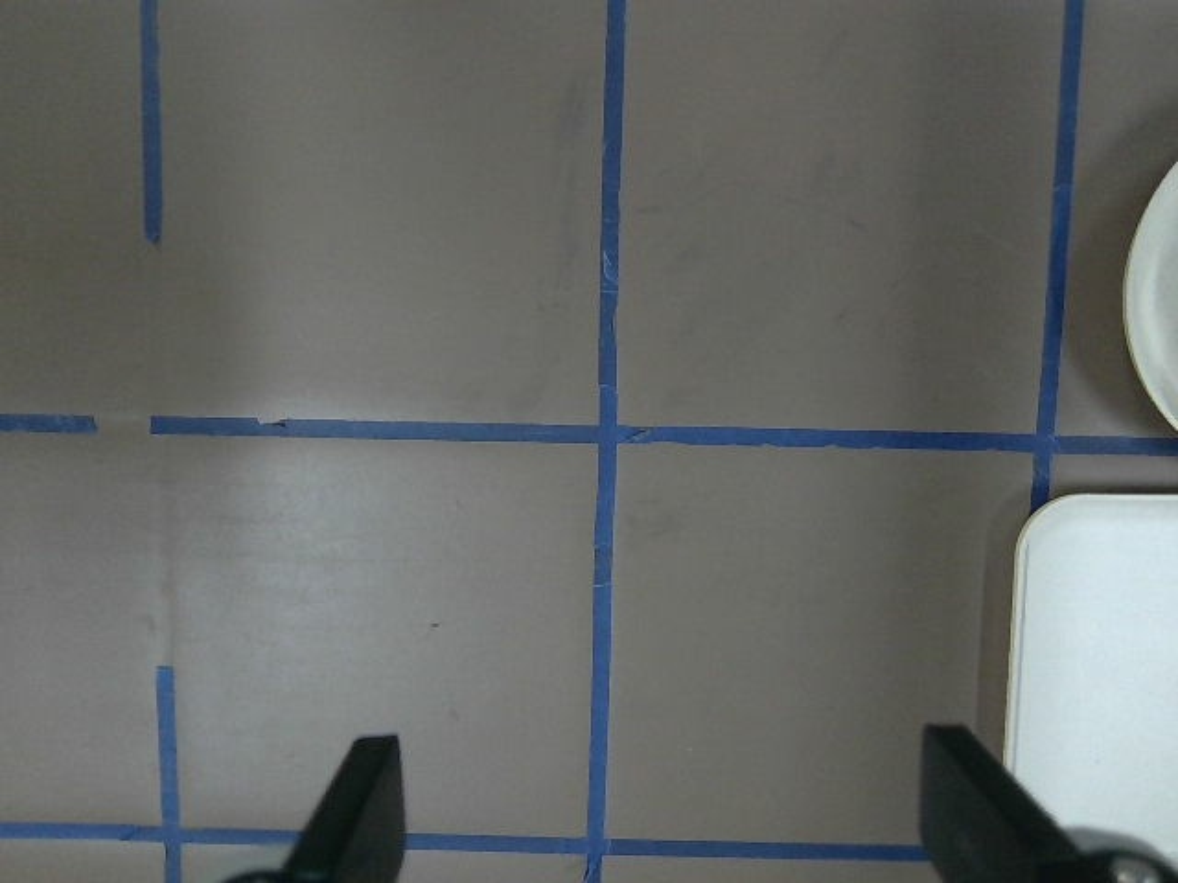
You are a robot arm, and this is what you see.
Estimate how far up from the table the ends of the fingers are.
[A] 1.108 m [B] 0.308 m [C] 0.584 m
[B] 0.308 m
